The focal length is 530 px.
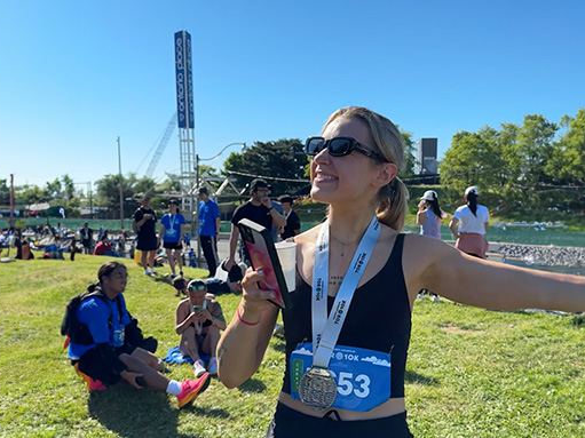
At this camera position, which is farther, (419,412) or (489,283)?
(419,412)

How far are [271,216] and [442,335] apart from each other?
2.93 meters

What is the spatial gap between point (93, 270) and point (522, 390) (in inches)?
443

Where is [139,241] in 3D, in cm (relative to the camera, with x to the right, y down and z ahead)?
(-339, 51, 1194)

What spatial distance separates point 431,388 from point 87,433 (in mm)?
3093

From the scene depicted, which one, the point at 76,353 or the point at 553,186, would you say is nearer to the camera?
the point at 76,353

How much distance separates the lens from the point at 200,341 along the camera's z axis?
20.5 ft

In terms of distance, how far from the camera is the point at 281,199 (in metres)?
8.75

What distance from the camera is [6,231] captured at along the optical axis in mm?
38420

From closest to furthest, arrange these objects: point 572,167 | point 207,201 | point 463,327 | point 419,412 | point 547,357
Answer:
point 419,412 → point 547,357 → point 463,327 → point 207,201 → point 572,167

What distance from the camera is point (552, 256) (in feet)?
94.2

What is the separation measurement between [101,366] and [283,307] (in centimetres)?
412

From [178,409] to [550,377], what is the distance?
11.8 ft

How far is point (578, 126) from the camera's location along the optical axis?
59121mm

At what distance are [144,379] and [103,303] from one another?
0.83m

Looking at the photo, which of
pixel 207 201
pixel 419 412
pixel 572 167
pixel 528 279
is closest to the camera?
pixel 528 279

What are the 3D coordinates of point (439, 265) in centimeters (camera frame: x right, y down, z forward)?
(51, 16, 180)

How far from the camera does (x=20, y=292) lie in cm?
1166

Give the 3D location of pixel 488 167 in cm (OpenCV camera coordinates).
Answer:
(2460, -645, 6475)

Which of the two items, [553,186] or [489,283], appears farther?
[553,186]

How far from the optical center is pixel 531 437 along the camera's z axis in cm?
397

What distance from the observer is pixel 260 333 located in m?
1.81

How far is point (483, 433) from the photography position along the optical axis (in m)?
4.08
